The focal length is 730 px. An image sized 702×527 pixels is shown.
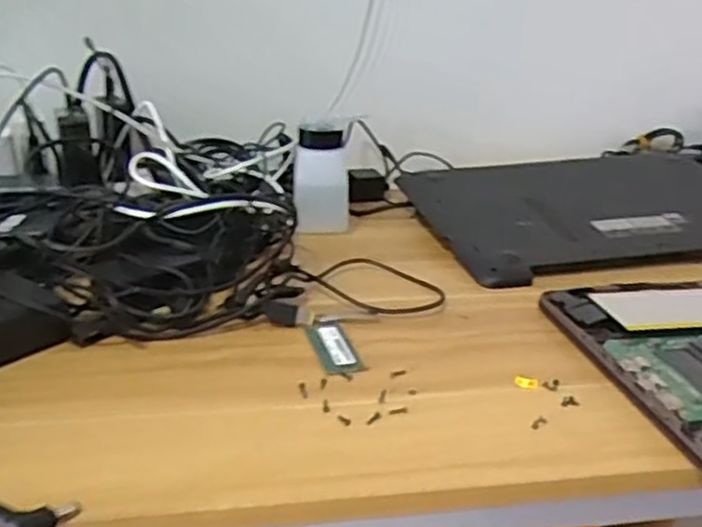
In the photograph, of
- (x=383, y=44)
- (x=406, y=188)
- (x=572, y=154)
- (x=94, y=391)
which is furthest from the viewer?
(x=572, y=154)

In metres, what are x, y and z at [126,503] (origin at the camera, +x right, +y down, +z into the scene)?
(-0.110, 0.117, 0.356)

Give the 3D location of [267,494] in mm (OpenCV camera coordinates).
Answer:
(-42, 117, 369)

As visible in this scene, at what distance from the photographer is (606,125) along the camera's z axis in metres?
1.137

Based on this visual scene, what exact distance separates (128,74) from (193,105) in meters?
0.093

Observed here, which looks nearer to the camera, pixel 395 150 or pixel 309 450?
pixel 309 450

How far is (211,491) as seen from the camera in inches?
14.57

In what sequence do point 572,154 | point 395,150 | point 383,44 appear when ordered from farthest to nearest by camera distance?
point 572,154, point 383,44, point 395,150

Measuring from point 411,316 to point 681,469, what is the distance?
0.220 m

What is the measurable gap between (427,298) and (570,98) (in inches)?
25.14

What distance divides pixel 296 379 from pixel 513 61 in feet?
2.443

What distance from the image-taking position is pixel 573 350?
51.8cm

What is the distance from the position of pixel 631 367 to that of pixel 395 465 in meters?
0.175

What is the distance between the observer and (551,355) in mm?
519

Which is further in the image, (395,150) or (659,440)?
(395,150)

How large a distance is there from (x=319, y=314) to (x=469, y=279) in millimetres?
149

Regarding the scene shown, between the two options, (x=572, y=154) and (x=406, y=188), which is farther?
(x=572, y=154)

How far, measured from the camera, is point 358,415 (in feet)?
1.426

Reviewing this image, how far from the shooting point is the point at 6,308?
483 mm

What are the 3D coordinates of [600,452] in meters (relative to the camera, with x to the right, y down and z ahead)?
(0.140, 0.106, 0.409)

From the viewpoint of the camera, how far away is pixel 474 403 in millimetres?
455

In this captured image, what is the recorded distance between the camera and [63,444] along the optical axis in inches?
15.68

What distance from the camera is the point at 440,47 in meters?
1.085
